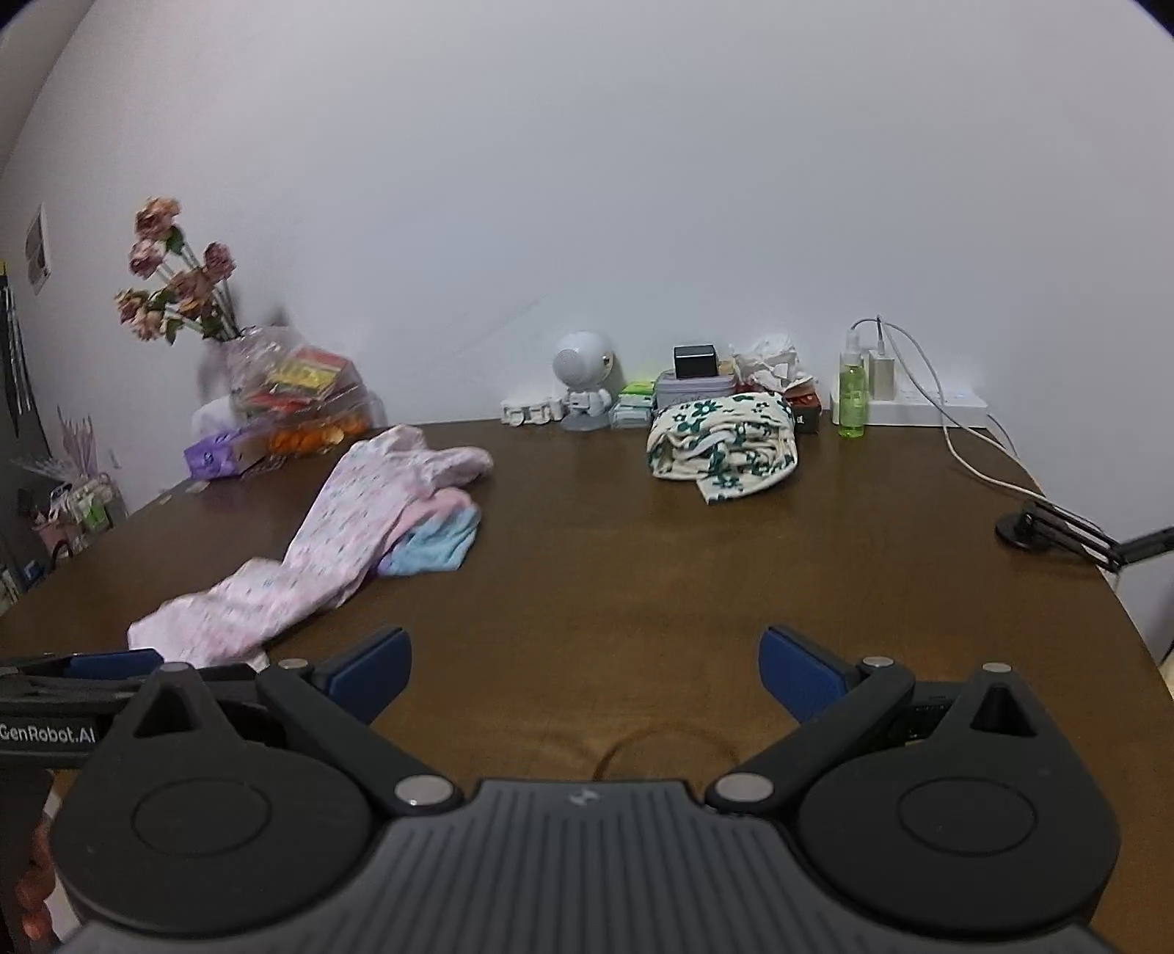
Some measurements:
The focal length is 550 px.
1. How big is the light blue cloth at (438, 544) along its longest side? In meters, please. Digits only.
0.093
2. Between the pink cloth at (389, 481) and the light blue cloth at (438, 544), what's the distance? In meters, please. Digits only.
0.098
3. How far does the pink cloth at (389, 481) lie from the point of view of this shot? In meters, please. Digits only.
0.532
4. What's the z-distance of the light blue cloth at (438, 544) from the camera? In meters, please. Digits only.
0.488
